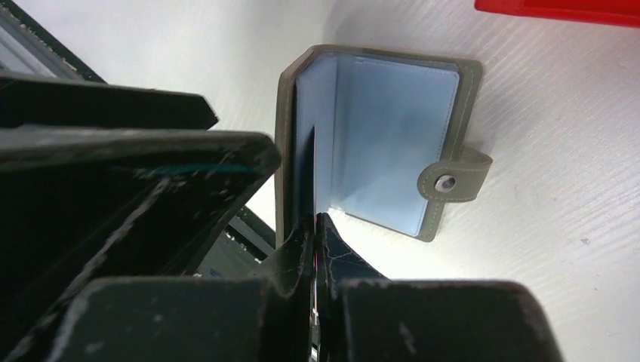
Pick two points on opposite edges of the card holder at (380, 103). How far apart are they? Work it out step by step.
True size: about 10.5 cm
Edges: (383, 51), (383, 225)
Size in pixels = 225 - 51 = 174 px
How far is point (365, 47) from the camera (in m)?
0.165
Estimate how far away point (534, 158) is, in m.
0.155
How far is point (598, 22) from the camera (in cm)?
10.2
